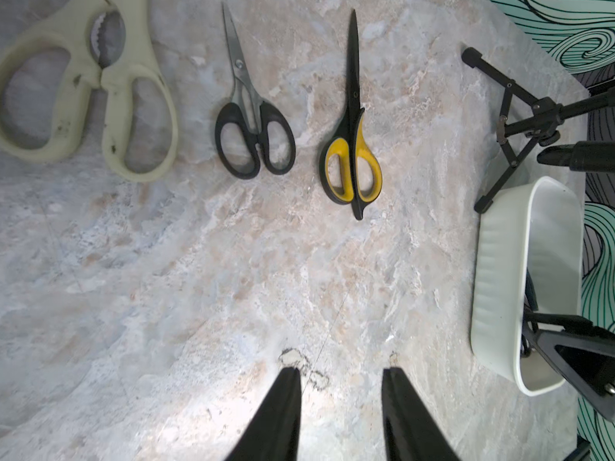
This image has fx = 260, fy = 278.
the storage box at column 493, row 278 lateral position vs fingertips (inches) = right: 7.4
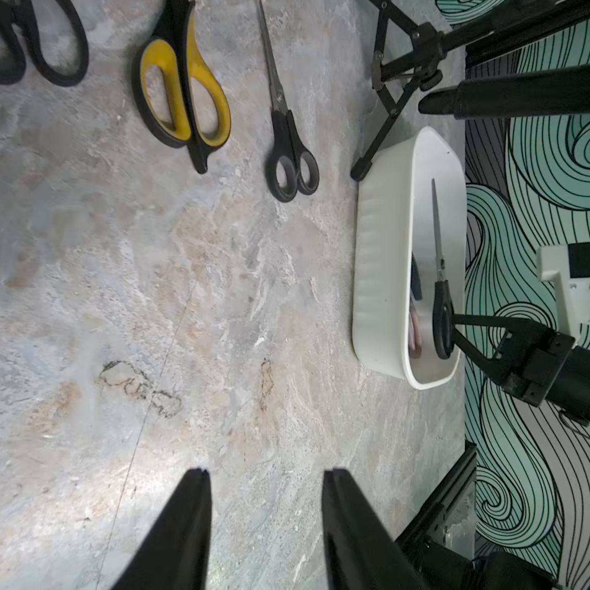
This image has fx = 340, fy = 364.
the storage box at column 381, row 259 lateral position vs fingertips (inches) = right: 4.4
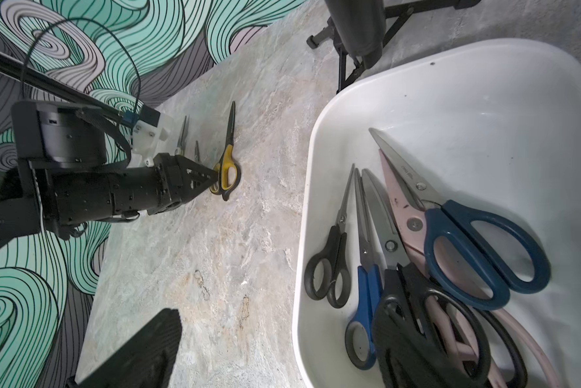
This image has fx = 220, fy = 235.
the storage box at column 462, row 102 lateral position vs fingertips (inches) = right: 5.9
